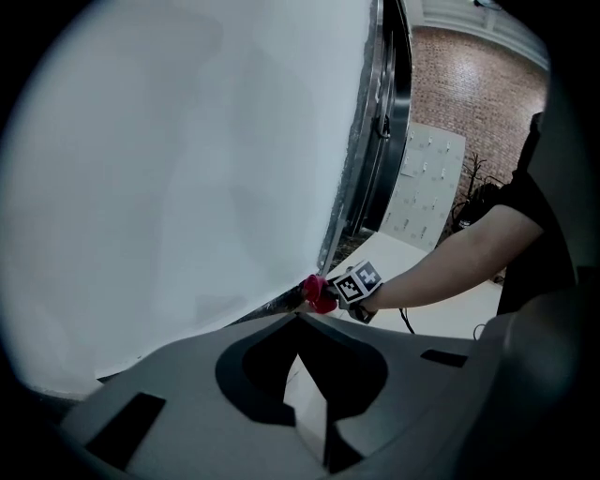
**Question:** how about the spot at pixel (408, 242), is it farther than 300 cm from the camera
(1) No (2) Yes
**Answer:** (1) No

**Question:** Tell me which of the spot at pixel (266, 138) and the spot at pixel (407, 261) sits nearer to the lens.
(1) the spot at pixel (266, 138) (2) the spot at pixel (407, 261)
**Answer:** (1) the spot at pixel (266, 138)

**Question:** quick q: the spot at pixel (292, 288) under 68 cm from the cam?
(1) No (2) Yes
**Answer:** (2) Yes

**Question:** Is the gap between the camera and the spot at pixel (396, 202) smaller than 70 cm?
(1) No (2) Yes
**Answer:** (1) No

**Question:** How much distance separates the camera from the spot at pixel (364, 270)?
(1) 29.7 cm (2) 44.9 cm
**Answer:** (1) 29.7 cm

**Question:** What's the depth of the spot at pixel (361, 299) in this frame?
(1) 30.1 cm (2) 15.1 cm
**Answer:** (1) 30.1 cm

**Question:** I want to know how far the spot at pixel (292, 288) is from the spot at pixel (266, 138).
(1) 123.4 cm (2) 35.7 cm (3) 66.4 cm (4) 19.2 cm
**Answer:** (2) 35.7 cm

